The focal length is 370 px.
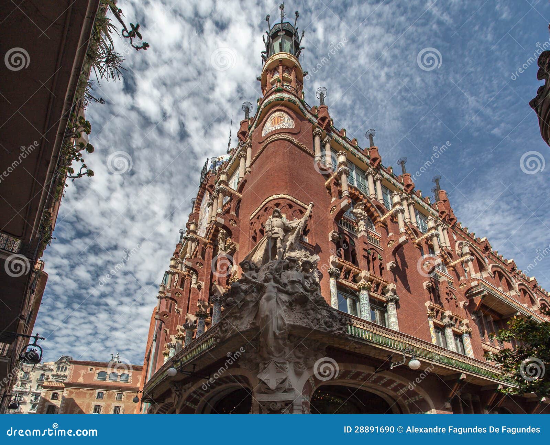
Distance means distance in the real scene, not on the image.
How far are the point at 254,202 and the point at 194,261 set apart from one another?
19.6 feet

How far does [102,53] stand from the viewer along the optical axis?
6.14 meters

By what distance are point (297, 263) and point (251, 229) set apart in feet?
20.4

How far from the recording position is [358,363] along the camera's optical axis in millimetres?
14852

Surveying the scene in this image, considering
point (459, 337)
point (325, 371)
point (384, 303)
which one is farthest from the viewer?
point (459, 337)

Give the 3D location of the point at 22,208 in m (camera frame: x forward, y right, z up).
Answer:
(8.91, -6.13, 0.35)

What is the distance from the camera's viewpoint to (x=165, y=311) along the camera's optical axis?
2956 cm

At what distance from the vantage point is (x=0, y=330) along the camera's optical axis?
40.8 feet

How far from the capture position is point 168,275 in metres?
39.9

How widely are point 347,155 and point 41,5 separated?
23088mm

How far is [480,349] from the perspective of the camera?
25.2 m

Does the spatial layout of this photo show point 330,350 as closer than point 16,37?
No

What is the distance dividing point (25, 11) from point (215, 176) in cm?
2594

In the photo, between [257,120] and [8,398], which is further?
[8,398]

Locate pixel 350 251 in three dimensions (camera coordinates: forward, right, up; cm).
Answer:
(2095, 429, -164)

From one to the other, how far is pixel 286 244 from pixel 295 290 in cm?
359

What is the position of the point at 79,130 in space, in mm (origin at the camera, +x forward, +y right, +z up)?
(8281, -4415, 2070)

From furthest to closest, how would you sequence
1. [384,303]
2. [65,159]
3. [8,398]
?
[8,398], [384,303], [65,159]

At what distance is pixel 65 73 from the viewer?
20.1 feet

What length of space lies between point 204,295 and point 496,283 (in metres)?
29.4

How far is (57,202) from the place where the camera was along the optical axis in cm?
1656

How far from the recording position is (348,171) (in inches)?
870

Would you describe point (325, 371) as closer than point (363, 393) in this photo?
Yes
